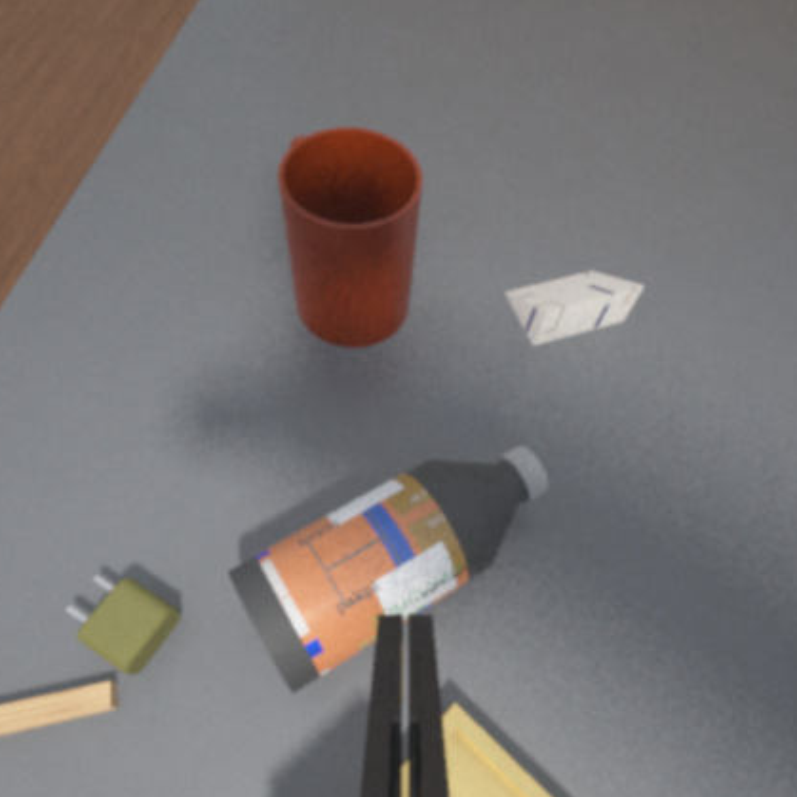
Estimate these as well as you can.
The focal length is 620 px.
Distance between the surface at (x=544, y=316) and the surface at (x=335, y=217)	15.6 centimetres
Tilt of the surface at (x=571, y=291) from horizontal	38 deg
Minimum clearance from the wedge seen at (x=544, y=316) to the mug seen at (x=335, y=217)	7.2 centimetres
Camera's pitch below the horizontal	59 deg
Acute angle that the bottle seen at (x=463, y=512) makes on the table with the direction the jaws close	33 deg
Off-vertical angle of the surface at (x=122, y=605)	90 deg
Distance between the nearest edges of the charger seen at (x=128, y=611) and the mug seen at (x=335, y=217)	19.2 centimetres
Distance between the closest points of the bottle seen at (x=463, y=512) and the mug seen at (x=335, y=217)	11.0 centimetres
